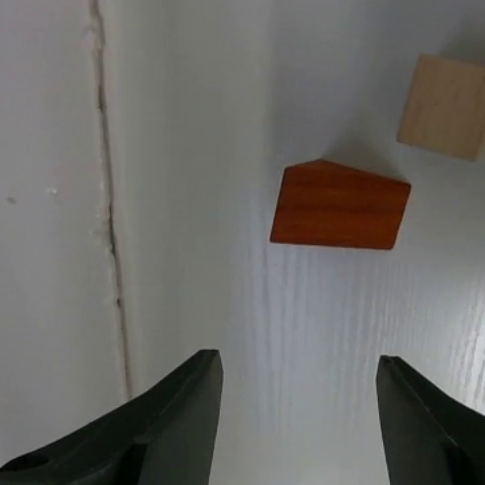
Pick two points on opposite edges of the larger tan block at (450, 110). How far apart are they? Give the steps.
Physical size ≈ 2.9 cm
Opposite edges: (440, 151), (464, 63)
Size in pixels = √((464 − 440)² + (151 − 63)²) = 91 px
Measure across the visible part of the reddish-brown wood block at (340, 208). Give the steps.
Physical size ≈ 3.1 cm
Opposite edges: (333, 245), (349, 167)
Size in pixels = √((349 − 333)² + (245 − 167)²) = 80 px
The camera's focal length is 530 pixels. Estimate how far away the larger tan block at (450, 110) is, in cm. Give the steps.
Depth = focal length × physical size / size in pixels = 530 × 2.9 / 91 = 16.9 cm
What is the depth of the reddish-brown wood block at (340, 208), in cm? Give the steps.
Depth = focal length × physical size / size in pixels = 530 × 3.1 / 80 = 20.5 cm
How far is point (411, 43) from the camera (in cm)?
19.9
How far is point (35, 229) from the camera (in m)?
0.276
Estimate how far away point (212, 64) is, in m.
0.225
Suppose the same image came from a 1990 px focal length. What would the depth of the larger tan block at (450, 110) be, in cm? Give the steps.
Depth = focal length × physical size / size in pixels = 1990 × 2.9 / 91 = 63.4 cm
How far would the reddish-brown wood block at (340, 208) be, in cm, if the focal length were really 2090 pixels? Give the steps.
Depth = focal length × physical size / size in pixels = 2090 × 3.1 / 80 = 81.0 cm
